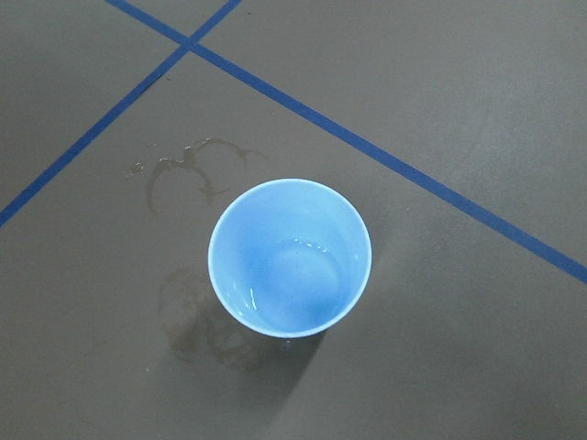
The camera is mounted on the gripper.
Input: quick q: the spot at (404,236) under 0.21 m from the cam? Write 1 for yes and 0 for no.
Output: 0
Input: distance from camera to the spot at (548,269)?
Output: 271 mm from the camera.
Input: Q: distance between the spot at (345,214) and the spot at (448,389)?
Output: Just about 125 mm.
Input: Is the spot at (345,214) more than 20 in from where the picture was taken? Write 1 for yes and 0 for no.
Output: 0
